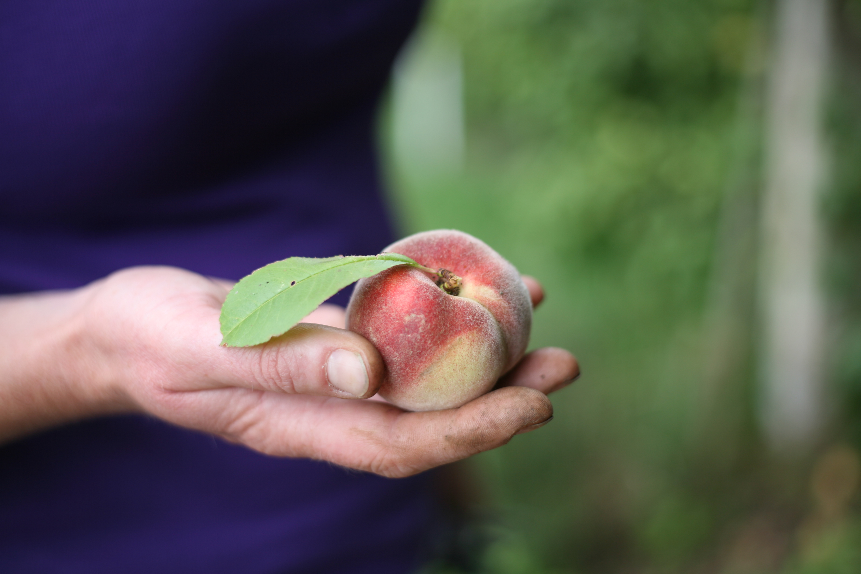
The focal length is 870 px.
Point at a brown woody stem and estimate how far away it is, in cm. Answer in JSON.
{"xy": [444, 280], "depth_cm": 32.6}
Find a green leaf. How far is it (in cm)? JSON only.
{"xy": [291, 293], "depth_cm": 28.7}
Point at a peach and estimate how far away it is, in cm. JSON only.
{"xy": [443, 319], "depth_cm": 30.3}
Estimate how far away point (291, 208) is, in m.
0.436
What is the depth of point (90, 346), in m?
0.330
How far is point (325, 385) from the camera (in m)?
0.279
